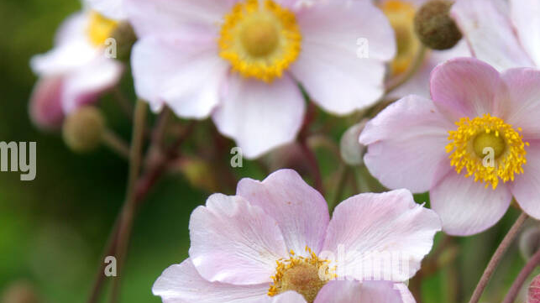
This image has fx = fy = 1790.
Prompt: Along whichever side is longest, how long is the pink anemone flower at pixel <287, 248>? Answer in a sentence.
Response: The maximum extent of the pink anemone flower at pixel <287, 248> is roughly 2.4 in.

Prompt: distance camera the pink anemone flower at pixel <287, 248>
Answer in a sentence.
Response: The distance from the camera to the pink anemone flower at pixel <287, 248> is 15.1 in.

